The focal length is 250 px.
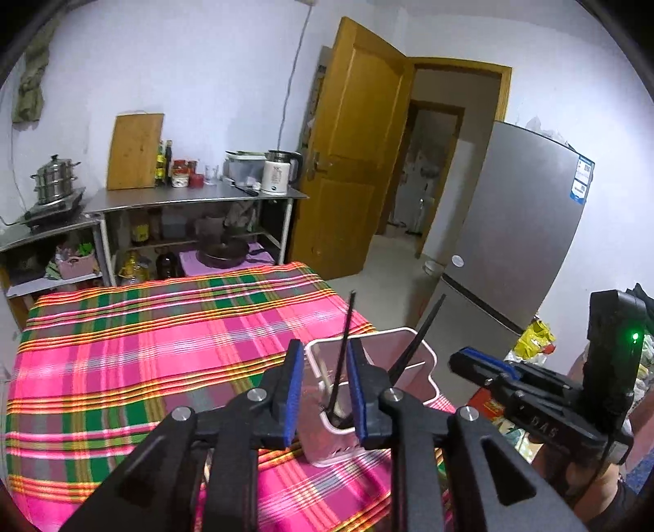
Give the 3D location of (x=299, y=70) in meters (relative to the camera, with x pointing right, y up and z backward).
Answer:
(-0.160, 1.444, -1.272)

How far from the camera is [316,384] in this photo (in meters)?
0.221

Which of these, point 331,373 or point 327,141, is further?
point 327,141

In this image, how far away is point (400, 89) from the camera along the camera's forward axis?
4.619ft

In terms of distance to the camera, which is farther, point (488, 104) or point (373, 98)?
point (488, 104)

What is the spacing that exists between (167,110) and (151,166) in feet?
1.133

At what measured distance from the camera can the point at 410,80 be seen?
4.573 feet

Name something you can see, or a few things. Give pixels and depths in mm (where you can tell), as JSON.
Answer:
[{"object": "open wooden door", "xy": [352, 164], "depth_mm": 1568}, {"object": "pink plaid cloth", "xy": [143, 360], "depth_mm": 306}, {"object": "grey fridge", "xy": [523, 246], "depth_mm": 755}, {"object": "black chopstick", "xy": [342, 352]}, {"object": "white plastic utensil holder", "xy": [427, 370], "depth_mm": 278}]

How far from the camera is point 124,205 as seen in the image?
803 millimetres

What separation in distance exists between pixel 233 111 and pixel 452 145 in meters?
2.331

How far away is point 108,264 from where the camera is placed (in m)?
0.859

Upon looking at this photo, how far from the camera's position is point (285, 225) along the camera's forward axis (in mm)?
1415

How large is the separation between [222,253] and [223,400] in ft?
3.732

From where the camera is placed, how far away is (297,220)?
155.0 centimetres

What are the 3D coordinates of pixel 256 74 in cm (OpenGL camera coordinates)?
(-42.0, 130.3, -114.4)

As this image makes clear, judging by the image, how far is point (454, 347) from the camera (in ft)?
3.527

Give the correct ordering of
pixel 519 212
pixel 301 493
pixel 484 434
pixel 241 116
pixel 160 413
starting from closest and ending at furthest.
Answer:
pixel 484 434 → pixel 301 493 → pixel 160 413 → pixel 519 212 → pixel 241 116

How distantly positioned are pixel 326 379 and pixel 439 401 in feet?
0.866
